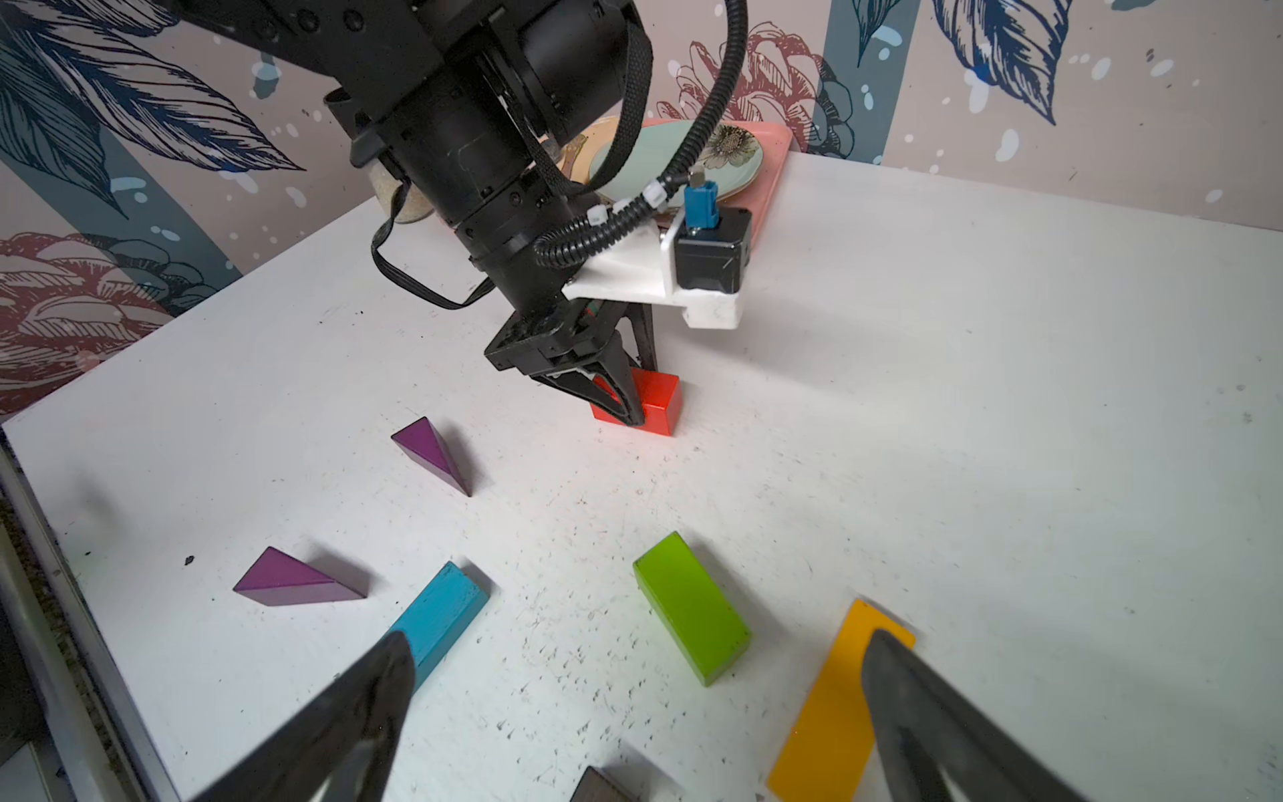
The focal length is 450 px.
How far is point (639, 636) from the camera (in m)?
0.245
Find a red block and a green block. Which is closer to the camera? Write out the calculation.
Red block: pixel (658, 404), depth ≈ 29.2 cm
Green block: pixel (691, 603), depth ≈ 22.4 cm
Comparison: 22.4 < 29.2
Answer: green block
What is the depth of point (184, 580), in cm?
29.8
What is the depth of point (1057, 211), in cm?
41.7
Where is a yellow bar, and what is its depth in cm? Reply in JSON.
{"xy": [833, 702], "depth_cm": 20.4}
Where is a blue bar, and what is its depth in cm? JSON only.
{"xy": [440, 619], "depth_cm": 24.7}
